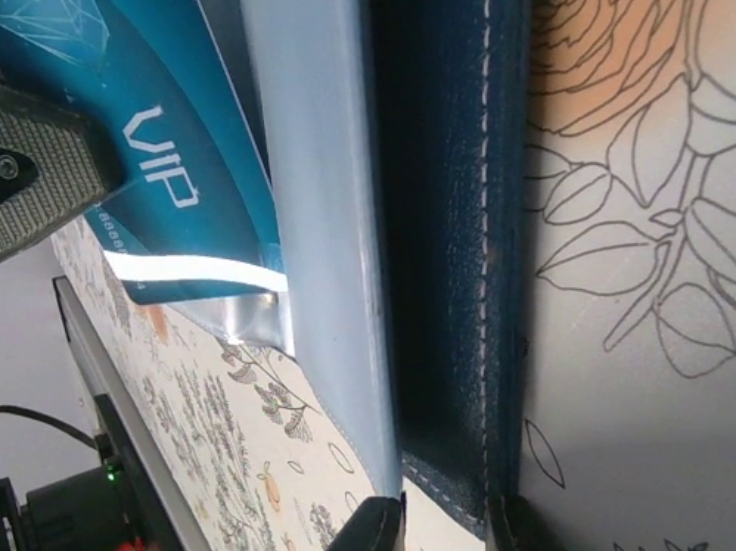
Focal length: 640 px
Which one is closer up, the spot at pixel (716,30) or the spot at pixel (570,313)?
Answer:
The spot at pixel (716,30)
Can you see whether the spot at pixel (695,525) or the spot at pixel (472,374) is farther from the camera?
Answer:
The spot at pixel (472,374)
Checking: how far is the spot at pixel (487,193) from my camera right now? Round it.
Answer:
8 centimetres
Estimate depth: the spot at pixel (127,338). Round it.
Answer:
38 centimetres
